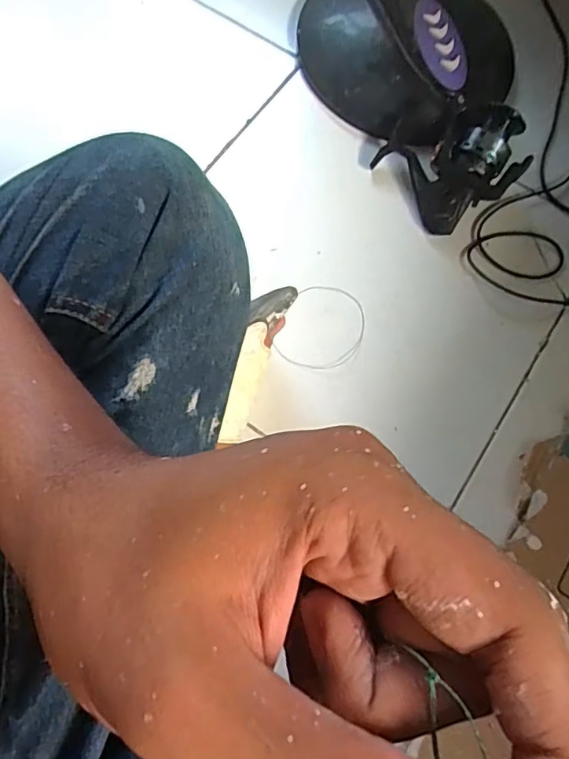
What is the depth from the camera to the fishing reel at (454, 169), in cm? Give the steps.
Edge pixels: (413, 199), (524, 119)
Real size across the view ≈ 14.3 cm
Size in pixels = √((524 − 413)² + (199 − 119)²) = 137 px
Focal length ≈ 540 px
Depth = focal length × real size ÷ size in pixels = 540 × 14.3 ÷ 137 = 56.4 cm
